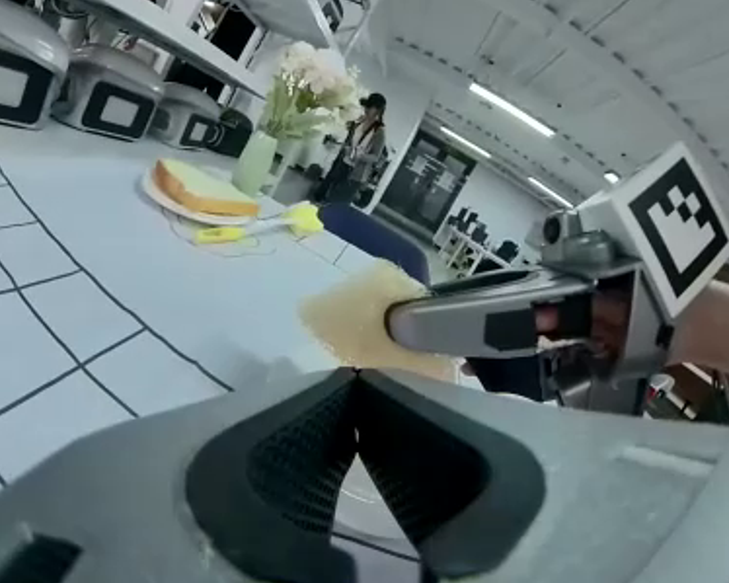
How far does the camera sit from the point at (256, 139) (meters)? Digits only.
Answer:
0.410
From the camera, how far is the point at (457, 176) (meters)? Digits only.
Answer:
4.202
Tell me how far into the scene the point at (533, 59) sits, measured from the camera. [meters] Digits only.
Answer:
2.260
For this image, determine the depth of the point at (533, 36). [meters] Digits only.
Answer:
1.905
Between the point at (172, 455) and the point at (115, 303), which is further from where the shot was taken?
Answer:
point at (115, 303)
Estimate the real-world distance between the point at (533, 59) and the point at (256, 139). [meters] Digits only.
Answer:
3.481
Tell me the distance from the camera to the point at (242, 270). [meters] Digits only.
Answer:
0.294
